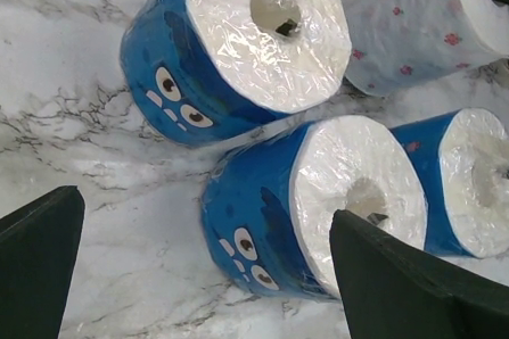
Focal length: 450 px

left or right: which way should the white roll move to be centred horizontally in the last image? left
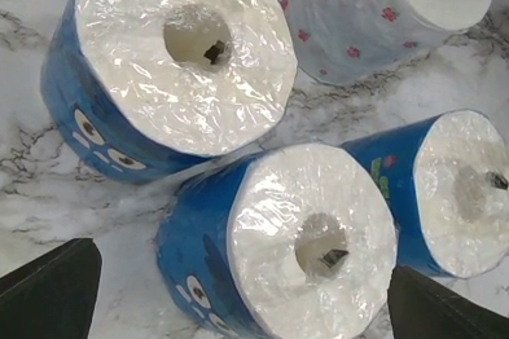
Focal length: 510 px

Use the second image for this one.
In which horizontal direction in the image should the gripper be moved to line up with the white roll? right
